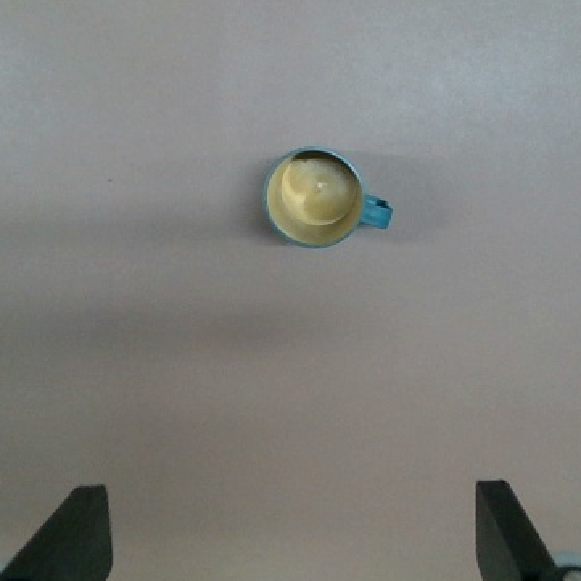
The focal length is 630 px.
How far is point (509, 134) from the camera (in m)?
0.57
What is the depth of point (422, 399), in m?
0.63
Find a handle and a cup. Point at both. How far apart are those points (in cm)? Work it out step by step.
Handle: pixel (377, 213), depth ≈ 55.8 cm
Cup: pixel (317, 201), depth ≈ 58.7 cm
Difference in the image plane ≈ 5.6 cm
Depth difference = 58.7 - 55.8 = 2.9 cm
Straight-line distance = sqrt(difference in the image plane^2 + depth difference^2) = sqrt(5.6^2 + 2.9^2) = 6.3 cm
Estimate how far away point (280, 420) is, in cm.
63.9
